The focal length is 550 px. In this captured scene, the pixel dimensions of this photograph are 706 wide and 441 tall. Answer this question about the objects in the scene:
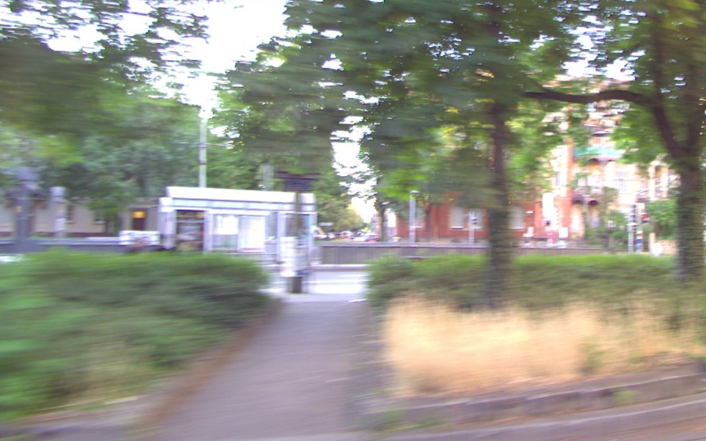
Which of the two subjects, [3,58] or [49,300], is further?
[3,58]

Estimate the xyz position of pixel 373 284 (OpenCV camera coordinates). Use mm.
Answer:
(396, 1129, 10155)

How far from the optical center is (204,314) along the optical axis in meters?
6.89

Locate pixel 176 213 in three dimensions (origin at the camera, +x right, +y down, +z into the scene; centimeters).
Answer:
(-623, -24, 2041)

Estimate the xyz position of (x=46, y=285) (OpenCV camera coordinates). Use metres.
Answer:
(-3.61, 0.73, 6.95)

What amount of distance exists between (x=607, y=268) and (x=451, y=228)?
4698 centimetres

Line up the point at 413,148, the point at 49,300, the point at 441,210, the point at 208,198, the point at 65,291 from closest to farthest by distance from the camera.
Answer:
the point at 49,300 < the point at 65,291 < the point at 413,148 < the point at 208,198 < the point at 441,210

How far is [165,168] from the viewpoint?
4148 centimetres

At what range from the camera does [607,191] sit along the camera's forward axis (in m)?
53.3

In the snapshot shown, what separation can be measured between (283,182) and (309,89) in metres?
7.28

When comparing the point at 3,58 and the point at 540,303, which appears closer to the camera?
the point at 540,303

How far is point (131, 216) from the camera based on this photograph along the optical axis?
58.6 meters

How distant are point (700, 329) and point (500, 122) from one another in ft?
12.3

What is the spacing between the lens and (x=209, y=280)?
7682 mm

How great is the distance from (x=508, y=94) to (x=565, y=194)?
5082 centimetres

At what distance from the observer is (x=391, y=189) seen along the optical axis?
1006 cm

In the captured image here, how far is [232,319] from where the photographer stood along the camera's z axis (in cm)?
735

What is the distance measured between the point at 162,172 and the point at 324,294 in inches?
1295

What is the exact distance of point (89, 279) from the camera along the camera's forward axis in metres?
7.10

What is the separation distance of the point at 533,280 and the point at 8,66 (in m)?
9.10

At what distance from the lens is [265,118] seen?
17.5ft

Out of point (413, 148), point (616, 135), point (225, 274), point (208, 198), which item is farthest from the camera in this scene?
point (208, 198)

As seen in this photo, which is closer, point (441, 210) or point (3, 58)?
point (3, 58)
